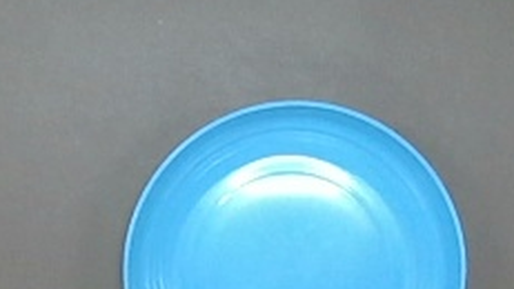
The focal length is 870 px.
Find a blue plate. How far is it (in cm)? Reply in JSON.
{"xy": [294, 247], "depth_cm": 51.7}
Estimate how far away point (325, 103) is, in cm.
48.9
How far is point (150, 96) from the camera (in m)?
0.516
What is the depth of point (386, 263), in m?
0.516
